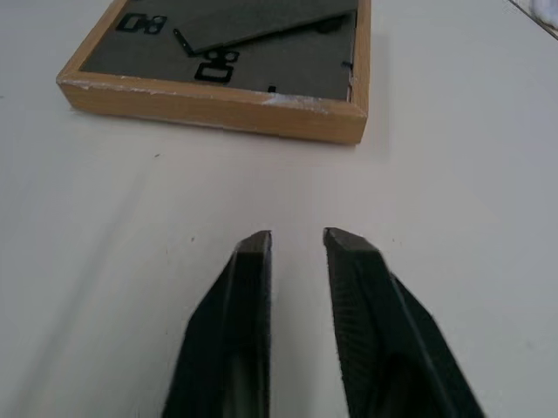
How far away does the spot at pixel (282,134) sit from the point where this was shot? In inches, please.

7.2 in

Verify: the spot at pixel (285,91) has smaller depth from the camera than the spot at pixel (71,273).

no

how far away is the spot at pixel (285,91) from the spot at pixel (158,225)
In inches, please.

3.6 in

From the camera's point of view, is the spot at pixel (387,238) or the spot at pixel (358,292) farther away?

the spot at pixel (387,238)

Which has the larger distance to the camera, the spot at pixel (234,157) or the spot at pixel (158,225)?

the spot at pixel (234,157)

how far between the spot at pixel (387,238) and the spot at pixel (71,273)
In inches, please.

5.6 in

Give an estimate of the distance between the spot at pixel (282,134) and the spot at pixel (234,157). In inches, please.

1.1 in

